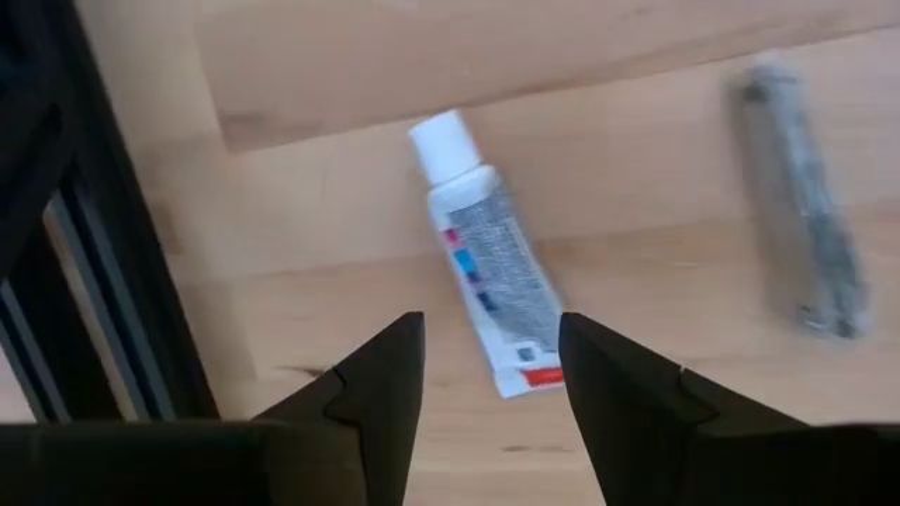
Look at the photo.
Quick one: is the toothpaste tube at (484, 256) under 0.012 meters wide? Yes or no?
no
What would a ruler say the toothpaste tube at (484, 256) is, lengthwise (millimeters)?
104 millimeters
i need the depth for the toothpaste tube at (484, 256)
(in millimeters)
146 millimeters
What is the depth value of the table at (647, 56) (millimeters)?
132 millimeters
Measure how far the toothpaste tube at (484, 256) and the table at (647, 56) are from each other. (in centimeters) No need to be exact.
8 centimeters
